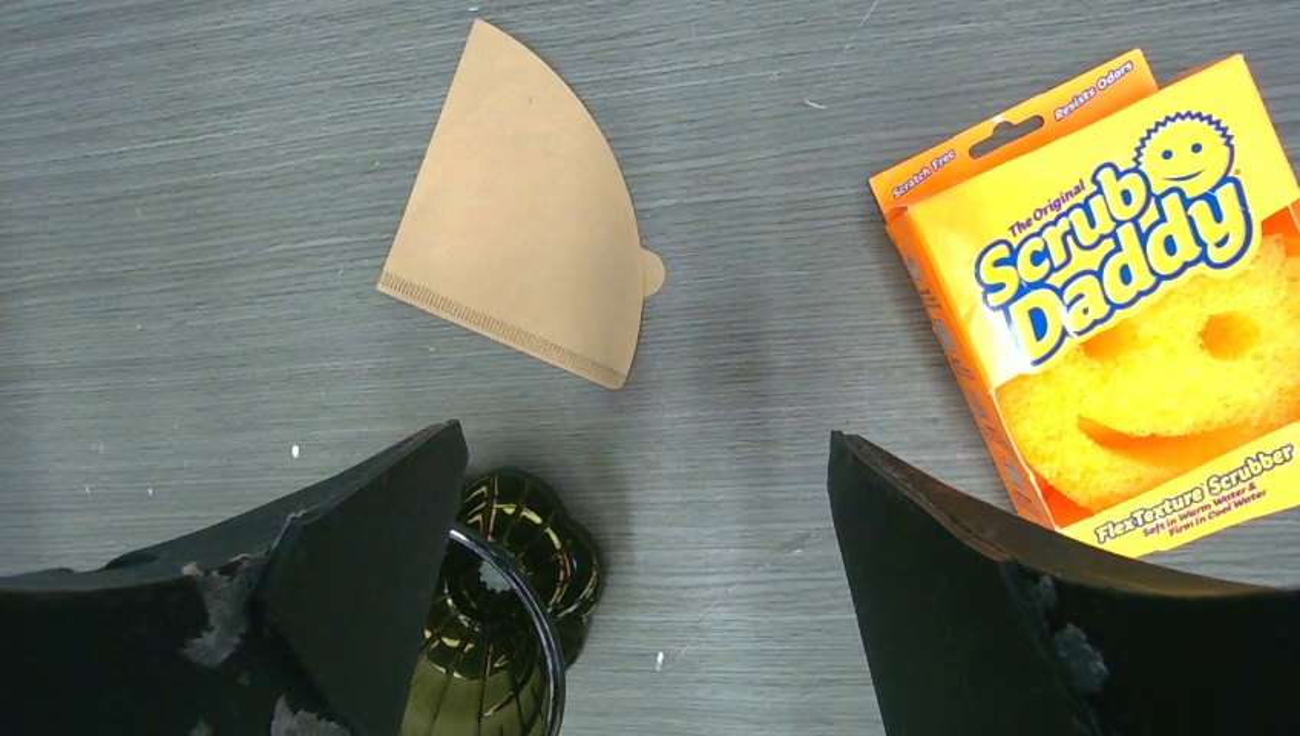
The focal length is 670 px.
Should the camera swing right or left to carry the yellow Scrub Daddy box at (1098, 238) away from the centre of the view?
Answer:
left
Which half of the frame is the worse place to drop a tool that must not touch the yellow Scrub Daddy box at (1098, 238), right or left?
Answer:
right
